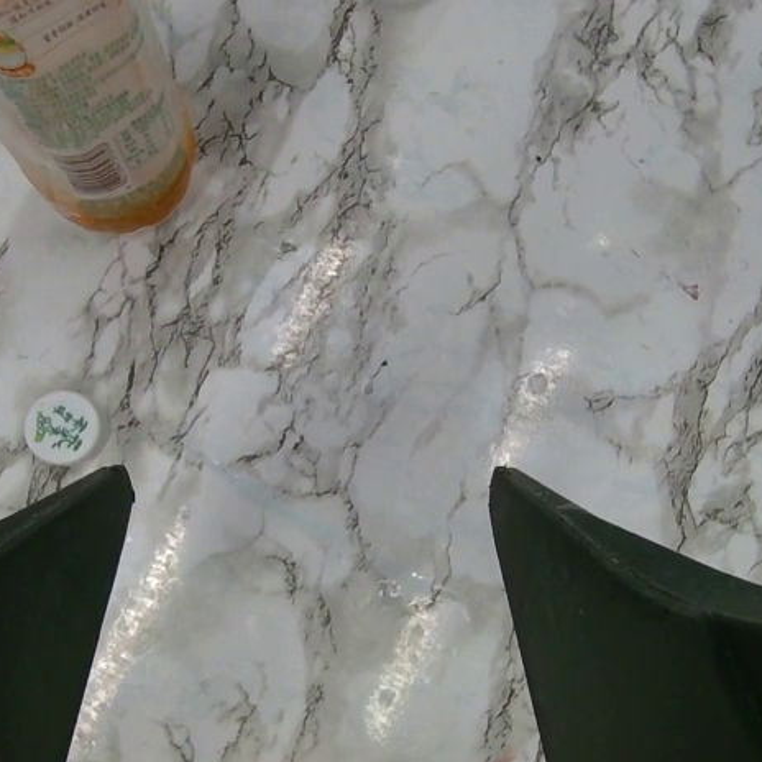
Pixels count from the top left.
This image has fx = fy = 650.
Question: Can you confirm the bottle located at x=69, y=78 lies to the right of the end effector?
Answer: no

Question: Which way, and how far, should the hand shift sideways to be centered on the small round whitish cap located at x=61, y=426?
Answer: 10.0 cm left

Question: how much further does the gripper need to advance to be level with the bottle located at x=69, y=78
Answer: 9.1 cm

Question: How far ahead of your fingertips is the small round whitish cap located at x=61, y=426, counting only the way the gripper faces?
Answer: 7.2 cm

